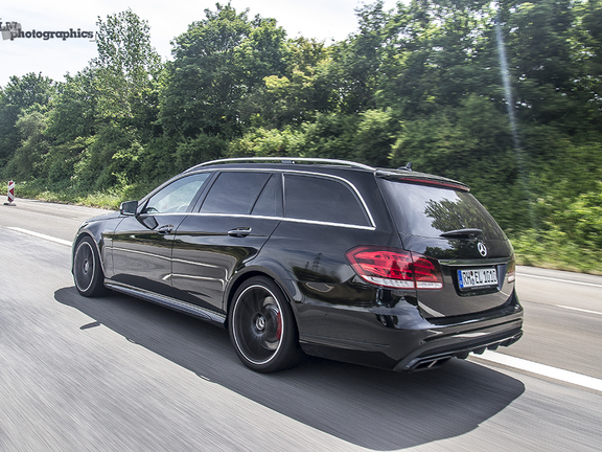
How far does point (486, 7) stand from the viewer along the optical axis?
58.3 ft

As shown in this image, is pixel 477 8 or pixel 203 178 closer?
pixel 203 178

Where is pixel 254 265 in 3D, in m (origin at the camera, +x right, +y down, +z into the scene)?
(-0.35, 0.30, 3.87)

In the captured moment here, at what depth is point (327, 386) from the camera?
11.8ft

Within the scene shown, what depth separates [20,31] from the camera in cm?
3366

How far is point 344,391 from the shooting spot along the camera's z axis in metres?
3.52

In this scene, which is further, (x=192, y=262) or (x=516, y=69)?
(x=516, y=69)

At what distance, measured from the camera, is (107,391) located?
3.41 metres

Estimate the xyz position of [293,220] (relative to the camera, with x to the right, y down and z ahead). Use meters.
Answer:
(-0.06, -0.04, 3.86)

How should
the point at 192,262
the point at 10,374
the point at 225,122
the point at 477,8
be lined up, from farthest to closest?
the point at 225,122
the point at 477,8
the point at 192,262
the point at 10,374

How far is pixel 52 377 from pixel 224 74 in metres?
30.4

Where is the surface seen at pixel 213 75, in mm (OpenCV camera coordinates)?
(-5464, -9389, 32000)

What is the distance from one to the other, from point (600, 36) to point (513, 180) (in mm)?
5144

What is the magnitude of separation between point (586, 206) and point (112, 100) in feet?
127

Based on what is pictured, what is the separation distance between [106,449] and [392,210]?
220cm

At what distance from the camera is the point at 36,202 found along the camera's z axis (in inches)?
1243

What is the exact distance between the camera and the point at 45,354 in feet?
13.5

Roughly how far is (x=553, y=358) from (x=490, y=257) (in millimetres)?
1365

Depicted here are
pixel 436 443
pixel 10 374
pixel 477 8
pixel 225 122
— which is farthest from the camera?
pixel 225 122

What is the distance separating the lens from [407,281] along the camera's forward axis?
10.5 ft

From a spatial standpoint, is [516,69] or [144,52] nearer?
[516,69]

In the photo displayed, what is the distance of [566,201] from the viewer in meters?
13.5

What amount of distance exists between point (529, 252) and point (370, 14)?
1360 centimetres
